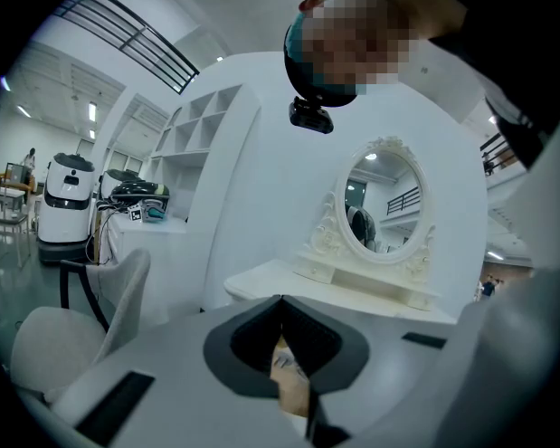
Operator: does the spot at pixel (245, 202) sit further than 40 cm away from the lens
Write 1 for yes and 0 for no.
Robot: 1
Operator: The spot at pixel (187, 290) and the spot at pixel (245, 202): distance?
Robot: 73.3 cm
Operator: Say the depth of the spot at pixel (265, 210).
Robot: 82.1 cm
